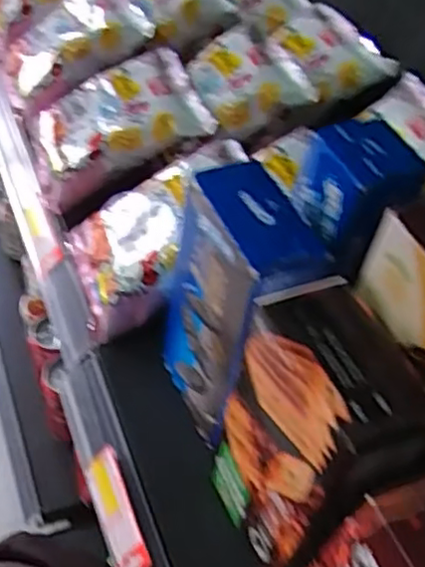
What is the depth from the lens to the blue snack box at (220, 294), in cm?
44.0
